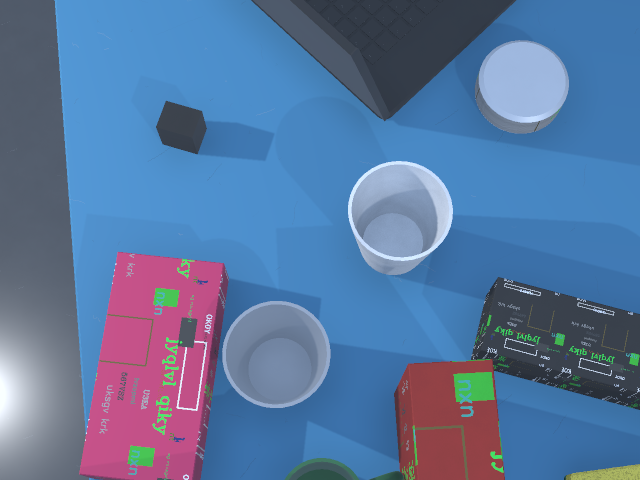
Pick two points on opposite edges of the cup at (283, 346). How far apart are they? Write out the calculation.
True span ≈ 8.9 cm
Edges: (238, 392), (314, 316)
Apparent span = √((314 - 238)² + (392 - 316)²) = 107 px
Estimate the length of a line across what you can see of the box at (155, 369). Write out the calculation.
True span ≈ 9.9 cm
Edges: (99, 362), (214, 378)
Apparent span = √((214 - 99)² + (378 - 362)²) = 116 px
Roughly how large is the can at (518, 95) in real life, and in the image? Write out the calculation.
True span ≈ 8.8 cm
Edges: (507, 131), (536, 43)
Apparent span = √((536 - 507)² + (131 - 43)²) = 93 px
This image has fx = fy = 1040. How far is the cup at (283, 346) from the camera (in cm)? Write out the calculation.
Distance = focal length × true span / apparent span = 1040 × 8.9 / 107 = 86.5 cm
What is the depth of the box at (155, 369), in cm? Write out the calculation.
Distance = focal length × true span / apparent span = 1040 × 9.9 / 116 = 88.8 cm
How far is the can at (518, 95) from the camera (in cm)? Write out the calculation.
Distance = focal length × true span / apparent span = 1040 × 8.8 / 93 = 98.4 cm
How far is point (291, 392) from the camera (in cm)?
92.1
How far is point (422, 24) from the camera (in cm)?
101.5
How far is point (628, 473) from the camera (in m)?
0.878
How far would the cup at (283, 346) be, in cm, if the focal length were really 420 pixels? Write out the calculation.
Distance = focal length × true span / apparent span = 420 × 8.9 / 107 = 34.9 cm
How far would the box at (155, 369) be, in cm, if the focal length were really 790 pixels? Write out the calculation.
Distance = focal length × true span / apparent span = 790 × 9.9 / 116 = 67.4 cm
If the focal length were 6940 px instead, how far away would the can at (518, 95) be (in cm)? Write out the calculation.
Distance = focal length × true span / apparent span = 6940 × 8.8 / 93 = 656.7 cm
